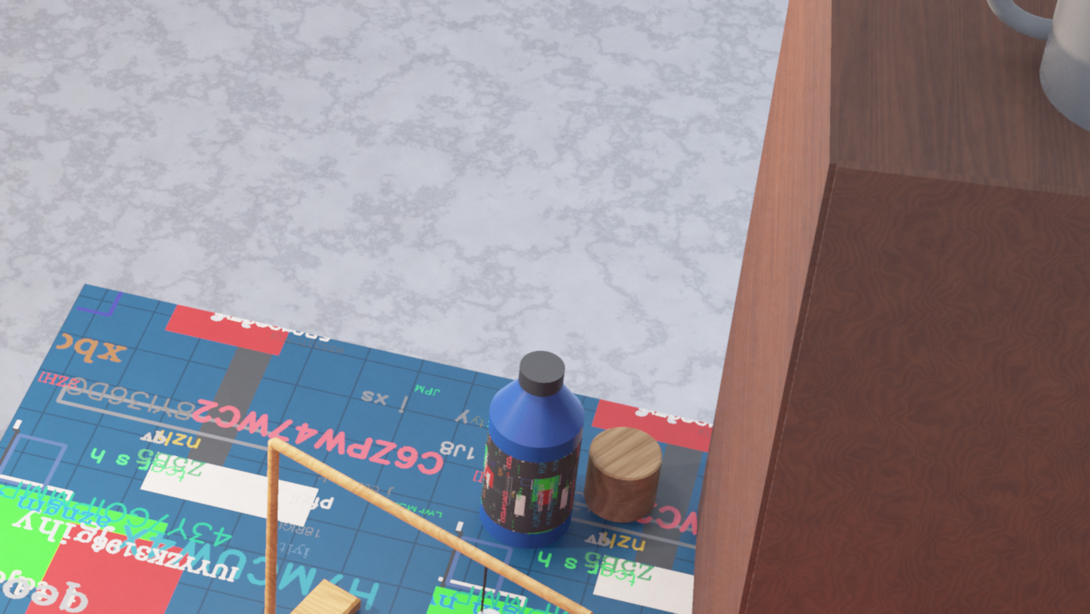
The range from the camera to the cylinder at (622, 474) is 1.86 m.
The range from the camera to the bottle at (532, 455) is 1.80 m.
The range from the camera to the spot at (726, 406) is 1.73 m.
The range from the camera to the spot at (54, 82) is 3.55 m.
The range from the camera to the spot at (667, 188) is 3.50 m.
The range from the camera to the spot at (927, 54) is 1.29 m.
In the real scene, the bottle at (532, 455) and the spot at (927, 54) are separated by 0.59 m, point to point.
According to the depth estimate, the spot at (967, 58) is 1.29 m from the camera.
